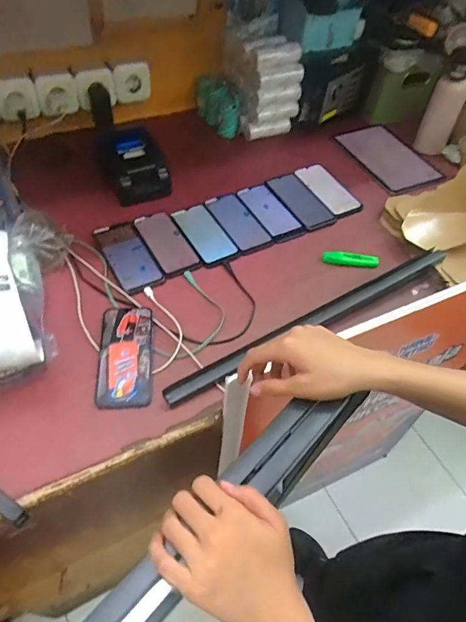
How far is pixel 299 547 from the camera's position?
3.844ft

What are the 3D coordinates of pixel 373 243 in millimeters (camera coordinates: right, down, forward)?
(280, -135, 849)

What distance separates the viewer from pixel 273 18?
3.381 ft

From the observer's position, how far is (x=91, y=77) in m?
0.91

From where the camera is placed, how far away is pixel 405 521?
1284 mm

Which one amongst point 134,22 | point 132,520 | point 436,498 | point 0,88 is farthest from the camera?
point 436,498

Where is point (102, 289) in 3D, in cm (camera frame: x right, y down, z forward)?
(-22.4, -3.7, 71.5)

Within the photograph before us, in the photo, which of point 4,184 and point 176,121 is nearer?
point 4,184

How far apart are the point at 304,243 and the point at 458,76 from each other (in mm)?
513

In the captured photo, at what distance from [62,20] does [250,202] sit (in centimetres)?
51.3

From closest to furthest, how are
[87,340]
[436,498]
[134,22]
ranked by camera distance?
[87,340] → [134,22] → [436,498]

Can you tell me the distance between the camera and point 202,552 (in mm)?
288

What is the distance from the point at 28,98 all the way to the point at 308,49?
2.213 ft

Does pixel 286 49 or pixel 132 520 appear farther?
pixel 286 49

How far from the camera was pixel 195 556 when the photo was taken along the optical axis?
28.8cm

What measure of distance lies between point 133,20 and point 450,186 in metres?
0.78

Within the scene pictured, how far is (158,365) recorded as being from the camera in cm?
63.3

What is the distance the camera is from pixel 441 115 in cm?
109.9

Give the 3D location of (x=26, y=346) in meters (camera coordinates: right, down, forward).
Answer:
(-0.257, 0.045, 0.516)

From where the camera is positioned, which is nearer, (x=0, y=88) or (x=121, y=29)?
(x=0, y=88)

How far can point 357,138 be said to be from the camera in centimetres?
103.6

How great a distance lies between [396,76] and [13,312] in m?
1.00

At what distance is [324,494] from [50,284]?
1044 mm
